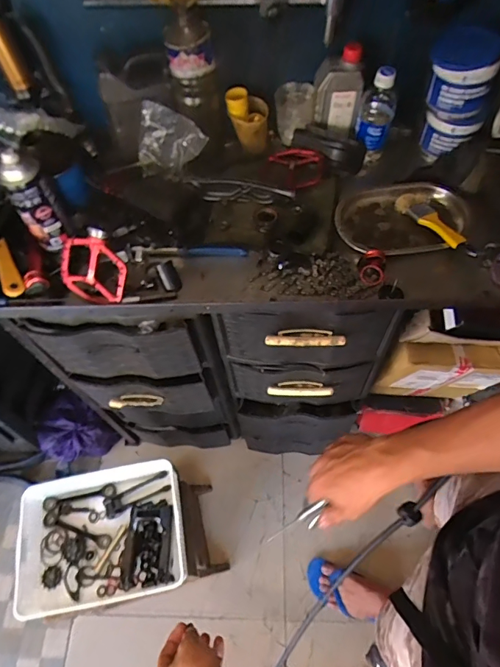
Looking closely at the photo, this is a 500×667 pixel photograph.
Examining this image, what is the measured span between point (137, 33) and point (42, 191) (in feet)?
1.053

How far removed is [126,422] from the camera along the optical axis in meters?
1.279

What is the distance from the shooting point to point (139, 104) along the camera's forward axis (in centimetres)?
73.2

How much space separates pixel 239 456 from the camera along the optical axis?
1.391m

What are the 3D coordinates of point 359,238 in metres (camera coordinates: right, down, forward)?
(0.187, -0.162, 0.737)

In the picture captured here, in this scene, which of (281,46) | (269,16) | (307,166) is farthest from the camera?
(307,166)

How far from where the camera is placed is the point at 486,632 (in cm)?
32.4

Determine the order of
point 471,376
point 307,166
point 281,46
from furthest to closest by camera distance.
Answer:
1. point 471,376
2. point 307,166
3. point 281,46

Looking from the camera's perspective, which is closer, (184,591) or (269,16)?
(269,16)

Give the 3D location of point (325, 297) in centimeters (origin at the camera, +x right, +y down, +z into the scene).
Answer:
(11.8, -5.6, 67.6)

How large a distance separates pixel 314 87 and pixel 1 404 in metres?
1.128

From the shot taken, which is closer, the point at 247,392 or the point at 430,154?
the point at 430,154

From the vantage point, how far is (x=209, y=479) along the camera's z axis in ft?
4.459

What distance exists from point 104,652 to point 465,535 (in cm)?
116.9

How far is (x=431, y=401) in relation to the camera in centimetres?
125.0

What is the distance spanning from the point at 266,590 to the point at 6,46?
1300mm

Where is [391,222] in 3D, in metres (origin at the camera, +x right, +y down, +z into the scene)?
(0.243, -0.190, 0.740)

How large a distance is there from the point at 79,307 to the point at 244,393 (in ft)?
1.608

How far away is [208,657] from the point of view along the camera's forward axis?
0.526 m

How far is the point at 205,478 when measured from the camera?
1.362 metres

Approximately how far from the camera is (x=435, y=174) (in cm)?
77.7

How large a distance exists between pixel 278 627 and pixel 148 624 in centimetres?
37.5

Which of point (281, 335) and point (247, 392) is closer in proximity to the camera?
point (281, 335)
